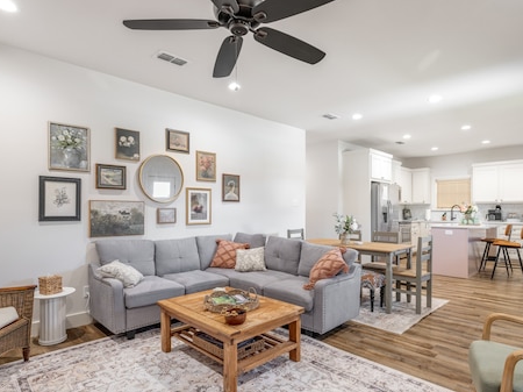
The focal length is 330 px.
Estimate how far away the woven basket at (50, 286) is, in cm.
307.8
